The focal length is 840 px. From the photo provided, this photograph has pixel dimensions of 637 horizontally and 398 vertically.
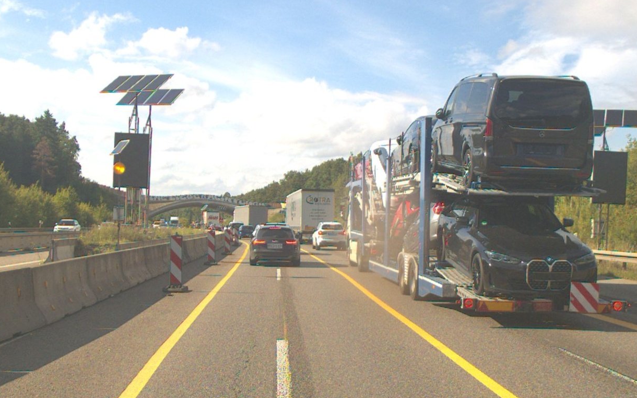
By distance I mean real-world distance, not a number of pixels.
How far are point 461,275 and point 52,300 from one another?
707 cm

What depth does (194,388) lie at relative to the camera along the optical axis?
25.6ft

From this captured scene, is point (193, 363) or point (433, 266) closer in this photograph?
point (193, 363)

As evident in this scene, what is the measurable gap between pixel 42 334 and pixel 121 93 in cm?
2305

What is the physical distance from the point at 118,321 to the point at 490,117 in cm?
649

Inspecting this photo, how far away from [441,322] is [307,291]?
5.86 metres

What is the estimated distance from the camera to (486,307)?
12567 millimetres

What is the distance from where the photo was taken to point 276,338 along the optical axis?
36.4ft

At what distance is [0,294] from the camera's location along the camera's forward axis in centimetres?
1066

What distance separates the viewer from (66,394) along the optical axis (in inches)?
286

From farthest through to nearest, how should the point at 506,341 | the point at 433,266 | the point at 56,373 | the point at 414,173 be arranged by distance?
1. the point at 414,173
2. the point at 433,266
3. the point at 506,341
4. the point at 56,373

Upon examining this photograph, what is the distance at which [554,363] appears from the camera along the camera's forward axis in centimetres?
959

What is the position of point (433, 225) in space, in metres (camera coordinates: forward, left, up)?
(16.10, -2.18, -0.48)

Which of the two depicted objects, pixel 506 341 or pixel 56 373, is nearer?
pixel 56 373

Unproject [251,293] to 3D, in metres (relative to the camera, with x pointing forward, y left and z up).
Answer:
(18.09, 1.45, -1.95)

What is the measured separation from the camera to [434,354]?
32.6ft

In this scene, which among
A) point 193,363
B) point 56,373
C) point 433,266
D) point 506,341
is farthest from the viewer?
point 433,266

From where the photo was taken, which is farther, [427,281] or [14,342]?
[427,281]

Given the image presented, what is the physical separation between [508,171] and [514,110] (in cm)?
90

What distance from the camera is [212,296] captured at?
17345 millimetres

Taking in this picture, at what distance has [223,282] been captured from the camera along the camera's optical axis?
847 inches

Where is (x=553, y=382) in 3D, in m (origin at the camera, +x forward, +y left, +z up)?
(8.34, -2.31, -1.72)

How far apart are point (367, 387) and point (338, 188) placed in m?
56.2
